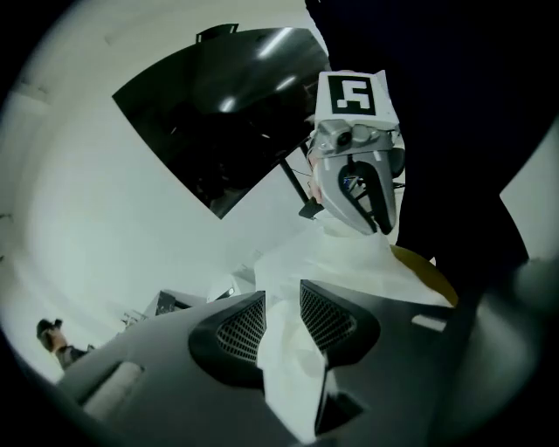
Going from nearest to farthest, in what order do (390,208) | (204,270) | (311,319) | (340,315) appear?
(340,315) < (311,319) < (390,208) < (204,270)

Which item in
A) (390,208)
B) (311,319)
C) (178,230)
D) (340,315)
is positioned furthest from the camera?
(178,230)

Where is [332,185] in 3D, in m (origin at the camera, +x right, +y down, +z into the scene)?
(0.056, -0.038, 0.139)

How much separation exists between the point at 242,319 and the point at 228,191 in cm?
51.1

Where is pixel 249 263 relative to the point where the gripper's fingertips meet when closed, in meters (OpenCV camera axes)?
(-0.313, 0.355, 1.066)

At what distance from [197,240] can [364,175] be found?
42.20 inches

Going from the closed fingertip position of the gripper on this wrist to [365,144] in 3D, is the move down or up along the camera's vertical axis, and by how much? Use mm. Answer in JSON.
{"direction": "up", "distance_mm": 141}

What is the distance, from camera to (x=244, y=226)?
1.06 metres

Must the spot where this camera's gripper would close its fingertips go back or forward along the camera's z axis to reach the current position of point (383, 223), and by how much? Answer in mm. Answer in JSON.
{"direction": "forward", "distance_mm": 26}

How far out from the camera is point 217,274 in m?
1.04

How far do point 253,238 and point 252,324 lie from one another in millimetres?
1086

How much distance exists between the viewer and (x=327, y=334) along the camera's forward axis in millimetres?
65

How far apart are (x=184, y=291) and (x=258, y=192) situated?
107.3 cm

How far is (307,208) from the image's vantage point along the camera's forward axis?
2.886ft

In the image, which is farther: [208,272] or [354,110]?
[208,272]

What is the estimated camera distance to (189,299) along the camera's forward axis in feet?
3.11

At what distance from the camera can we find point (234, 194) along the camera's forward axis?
521mm

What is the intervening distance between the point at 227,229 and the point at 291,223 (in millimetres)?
602

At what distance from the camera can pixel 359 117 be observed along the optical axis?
4.10 inches

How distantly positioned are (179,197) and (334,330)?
1.02 meters

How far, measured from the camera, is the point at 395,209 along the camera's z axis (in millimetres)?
125

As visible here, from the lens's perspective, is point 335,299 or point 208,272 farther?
point 208,272

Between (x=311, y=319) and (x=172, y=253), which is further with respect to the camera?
(x=172, y=253)

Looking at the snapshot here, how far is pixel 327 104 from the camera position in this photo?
107mm

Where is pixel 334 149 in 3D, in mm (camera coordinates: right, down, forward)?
(57, -76, 128)

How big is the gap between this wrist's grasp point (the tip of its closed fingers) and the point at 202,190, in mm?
491

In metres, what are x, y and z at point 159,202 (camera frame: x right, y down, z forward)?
(-0.819, -0.111, 0.690)
